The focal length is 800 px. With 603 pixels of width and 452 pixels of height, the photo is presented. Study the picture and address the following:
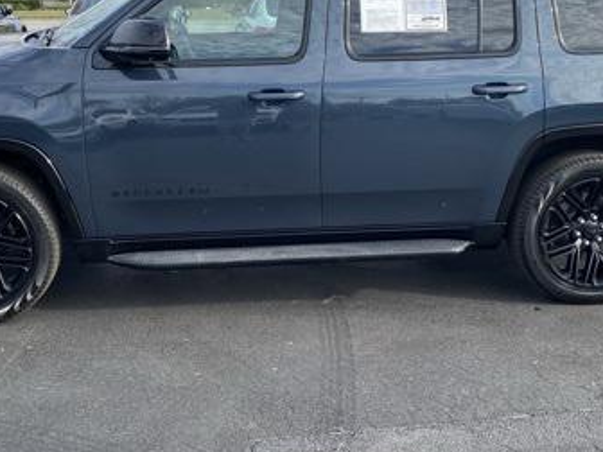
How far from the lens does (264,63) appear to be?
12.7 feet

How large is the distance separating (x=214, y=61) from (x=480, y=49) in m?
1.35

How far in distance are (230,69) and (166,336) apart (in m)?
1.35

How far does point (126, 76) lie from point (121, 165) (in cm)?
43

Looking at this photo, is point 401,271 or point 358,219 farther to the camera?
point 401,271

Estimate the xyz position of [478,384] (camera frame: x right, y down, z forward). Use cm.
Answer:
(76, 68, 353)

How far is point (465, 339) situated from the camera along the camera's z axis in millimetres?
3963

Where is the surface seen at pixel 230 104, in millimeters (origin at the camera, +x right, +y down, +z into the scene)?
(-341, -583, 3817)

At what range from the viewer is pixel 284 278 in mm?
4747

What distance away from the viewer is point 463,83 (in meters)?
3.96

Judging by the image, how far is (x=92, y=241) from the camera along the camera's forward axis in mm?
4000

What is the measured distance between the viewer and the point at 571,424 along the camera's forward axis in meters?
3.23

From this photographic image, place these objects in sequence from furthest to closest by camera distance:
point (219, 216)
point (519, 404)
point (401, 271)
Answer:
point (401, 271), point (219, 216), point (519, 404)

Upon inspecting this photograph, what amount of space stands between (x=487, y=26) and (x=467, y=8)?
0.14m

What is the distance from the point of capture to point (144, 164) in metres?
3.85

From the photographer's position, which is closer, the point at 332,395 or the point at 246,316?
the point at 332,395

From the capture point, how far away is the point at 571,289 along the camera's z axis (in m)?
4.34

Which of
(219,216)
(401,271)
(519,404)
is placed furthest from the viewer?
(401,271)

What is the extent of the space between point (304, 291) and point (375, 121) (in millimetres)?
1149

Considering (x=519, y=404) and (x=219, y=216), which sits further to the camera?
(x=219, y=216)

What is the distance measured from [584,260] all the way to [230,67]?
2160 mm

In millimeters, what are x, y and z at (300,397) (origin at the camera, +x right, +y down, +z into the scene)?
(-4, 713, 3432)

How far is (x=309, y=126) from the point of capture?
12.8 ft
